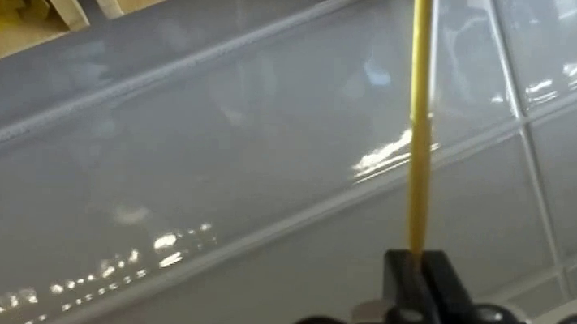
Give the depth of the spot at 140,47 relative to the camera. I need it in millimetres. around 306 millimetres
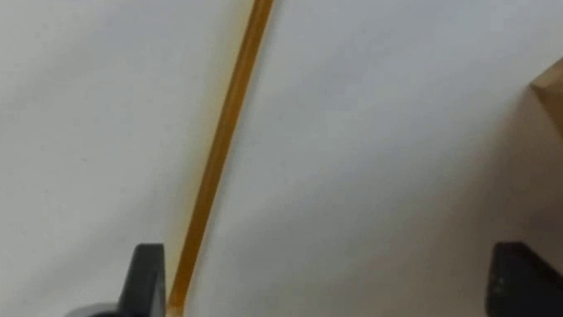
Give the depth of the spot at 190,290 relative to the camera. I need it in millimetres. around 205 millimetres
